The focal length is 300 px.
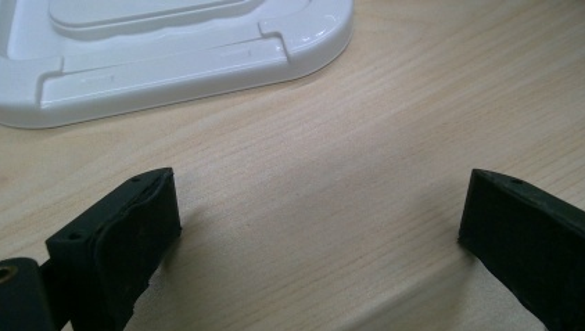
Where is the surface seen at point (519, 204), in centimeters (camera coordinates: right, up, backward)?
(5.1, -0.9, -6.8)

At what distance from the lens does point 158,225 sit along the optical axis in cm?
7.7

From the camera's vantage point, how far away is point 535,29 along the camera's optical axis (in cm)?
14.0

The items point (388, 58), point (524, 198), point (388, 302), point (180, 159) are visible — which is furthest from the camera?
point (388, 58)

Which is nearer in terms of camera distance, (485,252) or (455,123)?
(485,252)

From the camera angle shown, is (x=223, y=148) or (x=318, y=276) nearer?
(x=318, y=276)

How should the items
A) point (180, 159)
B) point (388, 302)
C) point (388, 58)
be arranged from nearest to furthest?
point (388, 302) < point (180, 159) < point (388, 58)

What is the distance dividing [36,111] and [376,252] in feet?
0.43

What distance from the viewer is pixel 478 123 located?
0.385 feet

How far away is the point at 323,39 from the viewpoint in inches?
4.75

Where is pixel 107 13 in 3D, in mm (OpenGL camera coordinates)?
(-80, 66, -129)

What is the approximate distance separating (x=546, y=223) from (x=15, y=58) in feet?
0.61

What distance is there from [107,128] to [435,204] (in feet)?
0.41

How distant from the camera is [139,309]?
0.09 metres

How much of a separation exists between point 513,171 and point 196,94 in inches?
4.86

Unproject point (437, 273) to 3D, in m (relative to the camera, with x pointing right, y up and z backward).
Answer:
(0.045, -0.034, -0.093)

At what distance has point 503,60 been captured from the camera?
13.2 centimetres

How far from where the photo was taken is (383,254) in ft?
0.31

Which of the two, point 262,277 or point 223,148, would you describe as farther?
point 223,148

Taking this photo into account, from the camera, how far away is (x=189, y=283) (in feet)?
0.30

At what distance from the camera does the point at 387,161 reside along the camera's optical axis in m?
0.11

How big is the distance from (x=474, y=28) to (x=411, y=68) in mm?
43

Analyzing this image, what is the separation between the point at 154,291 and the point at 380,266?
70mm
